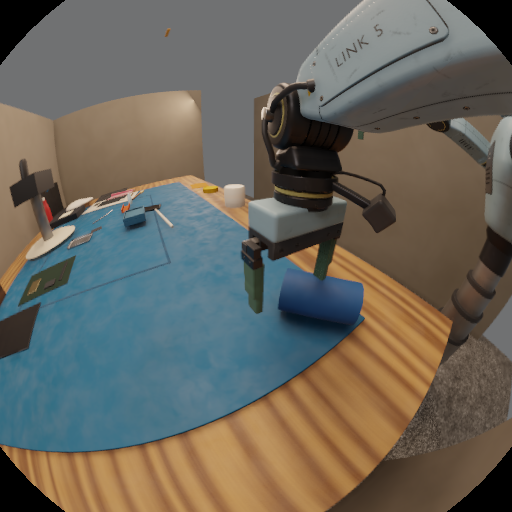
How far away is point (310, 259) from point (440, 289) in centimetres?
156.7

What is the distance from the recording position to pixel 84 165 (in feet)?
4.768

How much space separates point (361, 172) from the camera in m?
1.513

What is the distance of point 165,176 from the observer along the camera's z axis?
2.140 metres

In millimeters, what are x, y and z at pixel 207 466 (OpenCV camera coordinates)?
(-60, 261, 129)

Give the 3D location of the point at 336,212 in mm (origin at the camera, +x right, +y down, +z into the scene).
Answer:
(91, -49, 202)

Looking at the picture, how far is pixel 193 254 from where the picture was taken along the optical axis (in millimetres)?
525

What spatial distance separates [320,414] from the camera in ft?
0.632

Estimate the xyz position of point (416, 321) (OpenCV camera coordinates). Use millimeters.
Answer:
(360, 147, 308)

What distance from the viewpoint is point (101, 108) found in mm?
1228

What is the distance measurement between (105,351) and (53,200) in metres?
2.018

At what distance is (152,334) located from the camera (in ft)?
0.971

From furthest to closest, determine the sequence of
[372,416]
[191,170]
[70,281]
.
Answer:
1. [191,170]
2. [70,281]
3. [372,416]

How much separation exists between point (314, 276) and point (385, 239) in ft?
5.390

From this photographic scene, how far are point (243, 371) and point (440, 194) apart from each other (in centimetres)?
171.0

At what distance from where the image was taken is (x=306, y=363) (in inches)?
10.24

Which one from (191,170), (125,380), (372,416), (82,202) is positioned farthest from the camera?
(191,170)

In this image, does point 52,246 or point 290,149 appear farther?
point 52,246

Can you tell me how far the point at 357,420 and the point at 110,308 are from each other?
1.674 feet

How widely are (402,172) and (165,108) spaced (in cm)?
262.2

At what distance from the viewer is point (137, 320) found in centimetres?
31.9

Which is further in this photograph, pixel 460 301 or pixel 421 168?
pixel 421 168

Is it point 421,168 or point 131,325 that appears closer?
point 131,325
